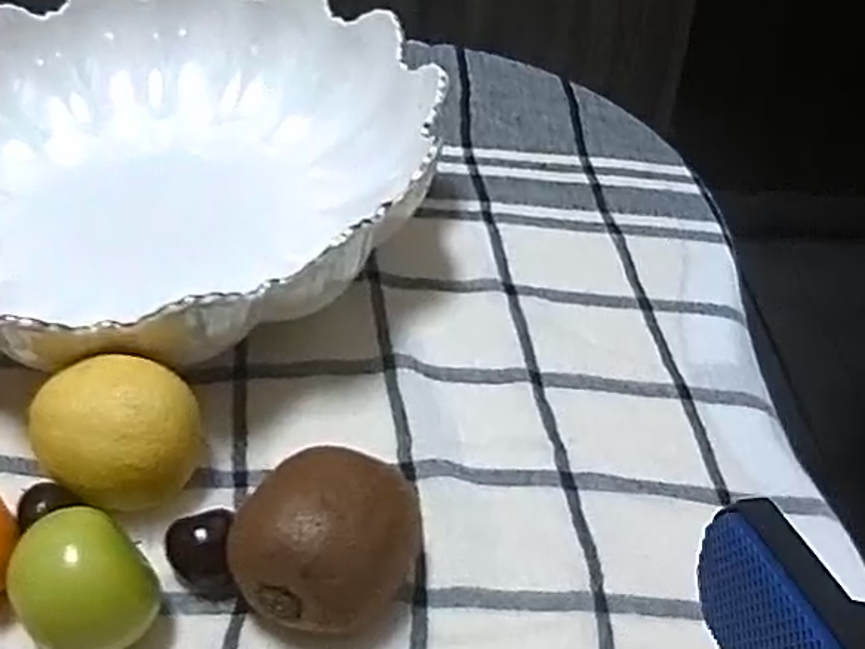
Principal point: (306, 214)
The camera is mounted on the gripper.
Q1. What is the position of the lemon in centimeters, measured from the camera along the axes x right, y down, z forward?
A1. -6.8, 6.1, 29.0

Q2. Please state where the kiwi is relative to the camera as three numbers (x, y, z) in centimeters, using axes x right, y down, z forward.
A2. 0.0, 8.7, 25.6

